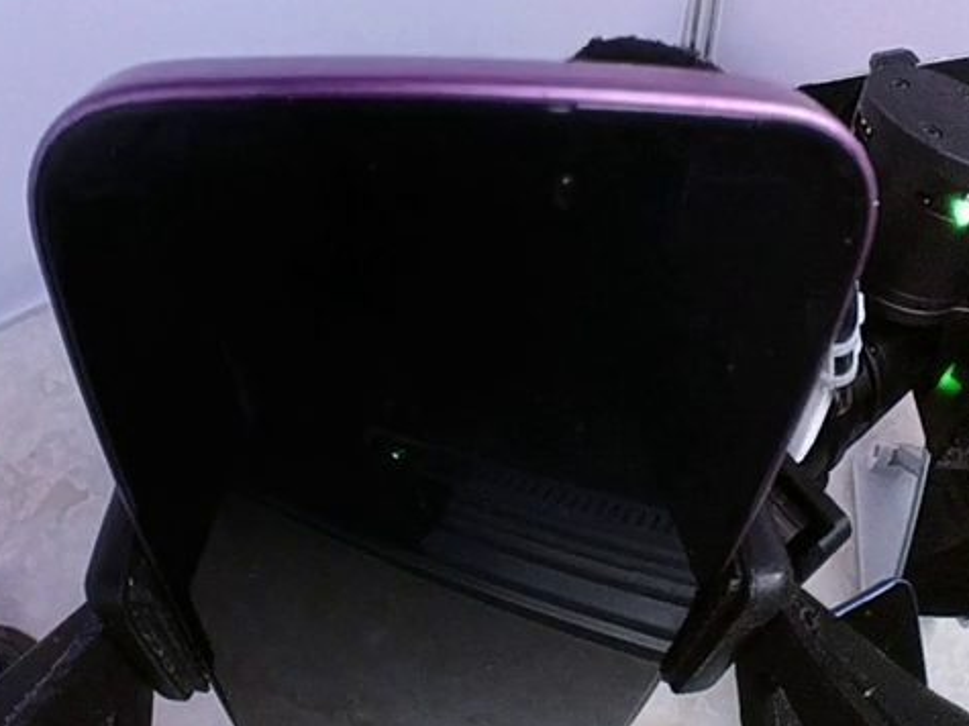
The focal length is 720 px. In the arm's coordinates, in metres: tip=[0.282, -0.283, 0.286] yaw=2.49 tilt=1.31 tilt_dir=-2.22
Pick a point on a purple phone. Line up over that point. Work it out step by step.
Purple phone: pixel (449, 337)
Spot straight below the gripper: (439, 632)
Error right in the image ≈ 0.004 m
Error up in the image ≈ 0.010 m
Image right, in the arm's axes = (cos(yaw), sin(yaw)) = (cos(2.49), sin(2.49)) = (-0.795, 0.606)
Image up, in the arm's axes = (-sin(yaw), cos(yaw)) = (-0.606, -0.795)
Move = error right · image right + error up · image up = 0.004 · (-0.795, 0.606) + 0.010 · (-0.606, -0.795) = (-0.009, -0.006) m
New position = tip + move = (0.282, -0.283) + (-0.009, -0.006) = (0.273, -0.289) m
Distance to move = √((-0.009)² + (-0.006)²) = 0.011 m
Lined up before the move (within 0.02 m)? 0.011 < 0.02, so yes
